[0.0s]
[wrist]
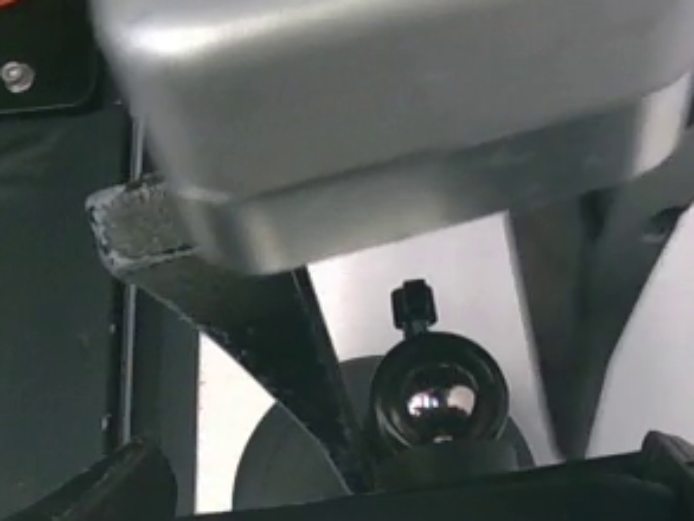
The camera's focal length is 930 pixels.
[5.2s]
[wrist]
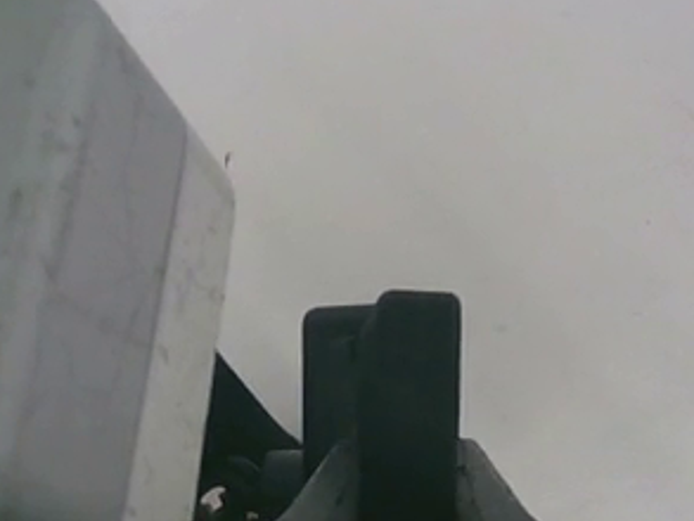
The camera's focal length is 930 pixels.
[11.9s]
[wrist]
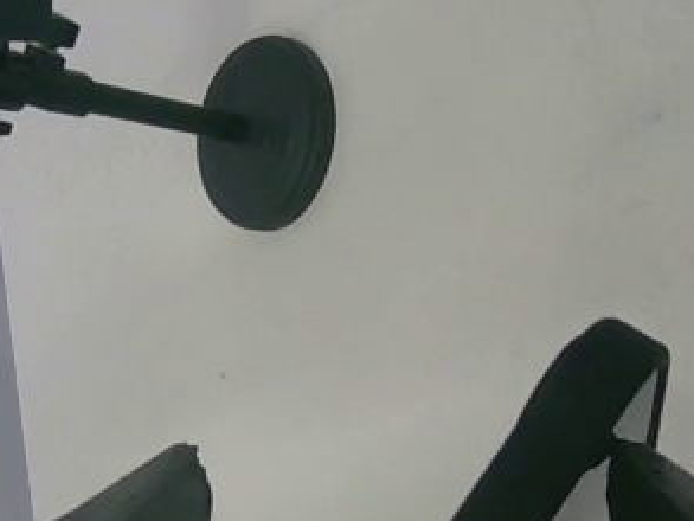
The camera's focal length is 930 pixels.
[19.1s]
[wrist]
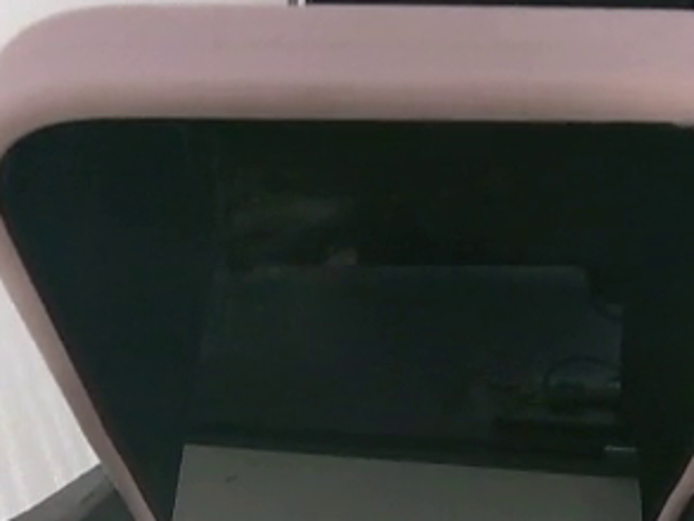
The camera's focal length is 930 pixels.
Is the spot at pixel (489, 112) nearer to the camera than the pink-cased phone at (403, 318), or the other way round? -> spot at pixel (489, 112)
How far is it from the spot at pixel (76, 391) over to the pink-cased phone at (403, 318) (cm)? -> 3.4
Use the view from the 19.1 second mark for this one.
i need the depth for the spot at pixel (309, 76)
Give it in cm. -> 6.9
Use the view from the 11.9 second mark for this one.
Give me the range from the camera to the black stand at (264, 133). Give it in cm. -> 53.7
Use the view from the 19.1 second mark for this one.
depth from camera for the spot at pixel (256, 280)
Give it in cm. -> 8.7
